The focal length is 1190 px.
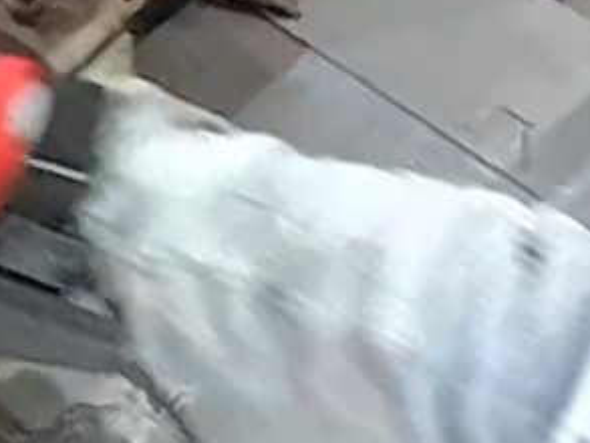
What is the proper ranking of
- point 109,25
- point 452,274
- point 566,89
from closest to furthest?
1. point 452,274
2. point 109,25
3. point 566,89

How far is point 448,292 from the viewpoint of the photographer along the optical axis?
359 millimetres

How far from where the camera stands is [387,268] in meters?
0.361

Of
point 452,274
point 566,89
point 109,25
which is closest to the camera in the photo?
point 452,274

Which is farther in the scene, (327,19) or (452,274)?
(327,19)

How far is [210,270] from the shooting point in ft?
1.211

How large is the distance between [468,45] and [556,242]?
0.421 metres

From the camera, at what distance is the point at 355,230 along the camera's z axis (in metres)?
0.364

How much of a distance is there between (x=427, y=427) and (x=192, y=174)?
101 millimetres

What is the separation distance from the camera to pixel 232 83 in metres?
0.774

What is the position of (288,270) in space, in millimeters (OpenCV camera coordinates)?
(-2, 15, 363)

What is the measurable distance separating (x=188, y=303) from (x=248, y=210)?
3.7 cm

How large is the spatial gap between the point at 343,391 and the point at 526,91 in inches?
16.78

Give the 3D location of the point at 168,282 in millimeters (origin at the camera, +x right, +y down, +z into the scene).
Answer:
(-40, 19, 374)

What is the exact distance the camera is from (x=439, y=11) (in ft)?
2.599

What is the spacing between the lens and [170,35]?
0.753 m

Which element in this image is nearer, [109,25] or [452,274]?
[452,274]

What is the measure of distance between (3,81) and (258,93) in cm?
41.2

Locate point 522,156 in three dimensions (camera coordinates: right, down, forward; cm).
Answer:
(13.2, -4.0, 74.2)

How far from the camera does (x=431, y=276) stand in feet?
1.180

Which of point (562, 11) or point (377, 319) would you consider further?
point (562, 11)

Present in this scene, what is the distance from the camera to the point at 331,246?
36.1 centimetres

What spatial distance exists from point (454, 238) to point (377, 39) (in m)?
0.425
